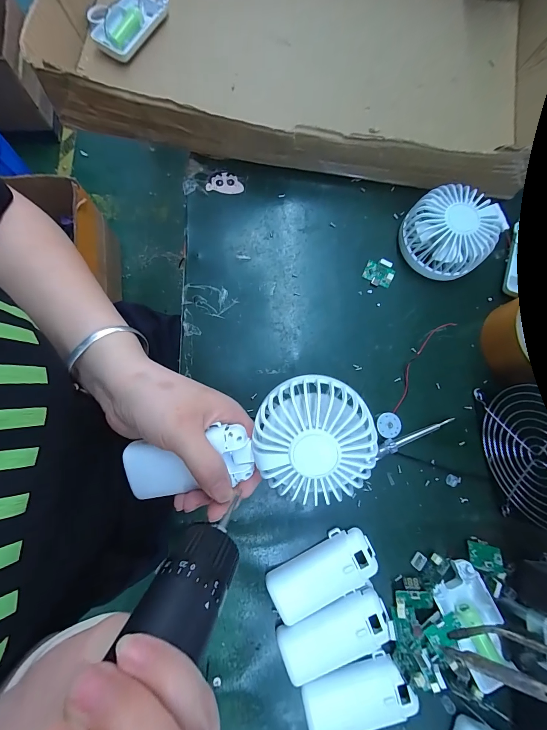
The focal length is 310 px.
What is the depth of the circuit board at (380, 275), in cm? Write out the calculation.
Edge pixels: (362, 273), (395, 273)
True size ~ 3.4 cm
Apparent size = 395 - 362 = 33 px
Distance = focal length * true size / apparent size = 310 * 3.4 / 33 = 31.9 cm
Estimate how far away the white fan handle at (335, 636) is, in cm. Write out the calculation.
Edge pixels: (282, 658), (387, 612)
True size ~ 9.7 cm
Apparent size = sqrt((387 - 282)**2 + (658 - 612)**2) = 115 px
Distance = focal length * true size / apparent size = 310 * 9.7 / 115 = 26.1 cm
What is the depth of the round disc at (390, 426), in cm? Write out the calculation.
Edge pixels: (388, 412), (388, 439)
True size ~ 2.6 cm
Apparent size = 439 - 412 = 27 px
Distance = focal length * true size / apparent size = 310 * 2.6 / 27 = 29.9 cm
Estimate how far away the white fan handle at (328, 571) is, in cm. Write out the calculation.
Edge pixels: (271, 601), (371, 545)
True size ~ 9.9 cm
Apparent size = sqrt((371 - 271)**2 + (601 - 545)**2) = 115 px
Distance = focal length * true size / apparent size = 310 * 9.9 / 115 = 26.7 cm
